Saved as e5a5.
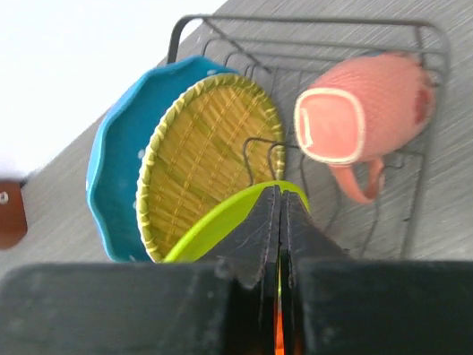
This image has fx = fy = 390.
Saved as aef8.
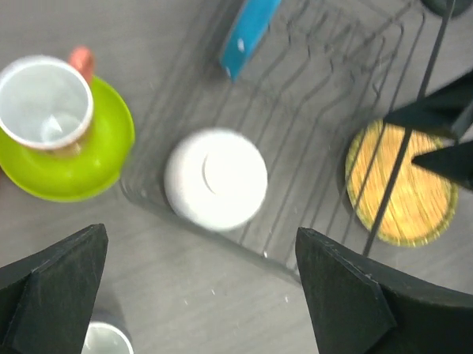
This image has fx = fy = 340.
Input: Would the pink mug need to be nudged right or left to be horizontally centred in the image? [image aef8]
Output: Right.
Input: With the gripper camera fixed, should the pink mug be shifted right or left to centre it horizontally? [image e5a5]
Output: Left.
